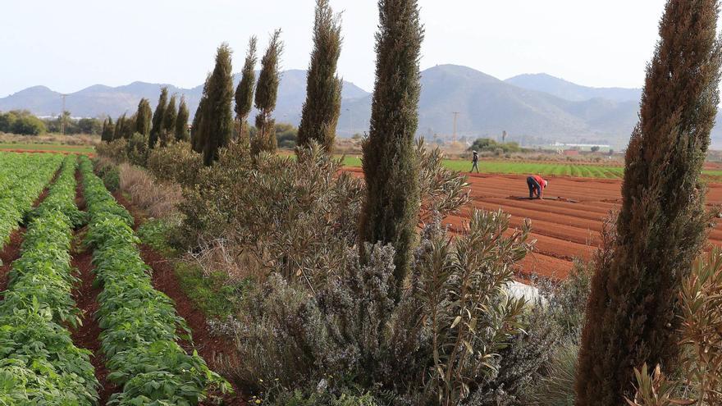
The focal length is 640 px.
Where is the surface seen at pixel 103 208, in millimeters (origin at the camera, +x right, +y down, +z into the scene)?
(-5684, 127, 14094)

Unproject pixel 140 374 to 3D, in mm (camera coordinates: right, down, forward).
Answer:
(-1573, 1225, 4555)

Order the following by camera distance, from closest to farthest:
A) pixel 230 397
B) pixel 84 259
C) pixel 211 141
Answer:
pixel 230 397, pixel 84 259, pixel 211 141

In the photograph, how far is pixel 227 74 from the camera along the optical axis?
19031mm

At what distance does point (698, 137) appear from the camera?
4.09 meters

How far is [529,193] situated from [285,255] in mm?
20123

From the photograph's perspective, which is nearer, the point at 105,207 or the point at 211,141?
the point at 105,207

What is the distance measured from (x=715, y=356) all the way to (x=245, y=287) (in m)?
5.82

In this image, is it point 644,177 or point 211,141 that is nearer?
point 644,177

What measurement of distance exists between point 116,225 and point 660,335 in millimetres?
9466

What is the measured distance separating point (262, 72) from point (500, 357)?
529 inches

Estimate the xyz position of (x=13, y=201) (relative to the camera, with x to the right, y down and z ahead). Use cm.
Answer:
(-821, -4, 1507)

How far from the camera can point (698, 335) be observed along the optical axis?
2748 millimetres

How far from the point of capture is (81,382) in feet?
15.6

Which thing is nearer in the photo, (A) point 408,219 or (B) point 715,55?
(B) point 715,55

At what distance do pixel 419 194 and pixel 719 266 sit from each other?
437 cm

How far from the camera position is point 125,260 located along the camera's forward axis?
8664mm

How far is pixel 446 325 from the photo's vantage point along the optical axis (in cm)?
442

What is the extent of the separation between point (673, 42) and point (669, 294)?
1648mm

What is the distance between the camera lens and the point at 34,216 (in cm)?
1443

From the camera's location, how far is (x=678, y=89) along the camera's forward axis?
4098 mm

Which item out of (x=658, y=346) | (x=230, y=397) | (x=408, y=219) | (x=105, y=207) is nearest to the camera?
(x=658, y=346)

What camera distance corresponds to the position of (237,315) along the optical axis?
7.01m
